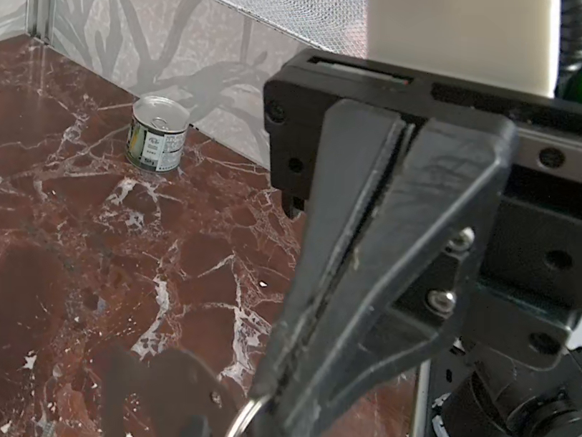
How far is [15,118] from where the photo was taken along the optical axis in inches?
22.33

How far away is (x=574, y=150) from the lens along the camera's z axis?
0.428 feet

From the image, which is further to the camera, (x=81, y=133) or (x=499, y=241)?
(x=81, y=133)

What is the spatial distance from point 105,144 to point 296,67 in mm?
515

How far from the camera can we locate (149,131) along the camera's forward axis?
0.565m

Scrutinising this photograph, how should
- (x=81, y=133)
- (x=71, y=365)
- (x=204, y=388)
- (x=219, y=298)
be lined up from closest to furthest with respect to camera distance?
(x=71, y=365)
(x=204, y=388)
(x=219, y=298)
(x=81, y=133)

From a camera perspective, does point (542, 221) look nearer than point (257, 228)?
Yes

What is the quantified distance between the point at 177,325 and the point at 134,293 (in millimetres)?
51

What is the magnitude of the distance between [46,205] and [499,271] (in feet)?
1.548

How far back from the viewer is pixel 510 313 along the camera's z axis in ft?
0.497

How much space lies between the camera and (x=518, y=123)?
13.6 centimetres

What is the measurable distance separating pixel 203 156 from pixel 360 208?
56.7 centimetres

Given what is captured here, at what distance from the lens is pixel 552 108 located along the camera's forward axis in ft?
0.437

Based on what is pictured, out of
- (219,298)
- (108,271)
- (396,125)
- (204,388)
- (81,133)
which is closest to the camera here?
(396,125)

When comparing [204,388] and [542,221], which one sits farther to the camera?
[204,388]

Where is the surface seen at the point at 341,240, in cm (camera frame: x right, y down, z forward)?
(1.1, 0.4, 11.8)

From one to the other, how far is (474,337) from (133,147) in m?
0.510

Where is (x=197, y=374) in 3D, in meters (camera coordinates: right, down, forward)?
(-0.086, 0.126, 0.433)

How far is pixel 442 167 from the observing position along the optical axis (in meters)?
0.121

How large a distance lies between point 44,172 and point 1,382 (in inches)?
9.64

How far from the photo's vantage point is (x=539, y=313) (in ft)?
0.489

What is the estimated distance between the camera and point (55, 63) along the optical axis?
0.688 meters

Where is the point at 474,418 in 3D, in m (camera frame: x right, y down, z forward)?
(0.148, 0.152, 0.444)
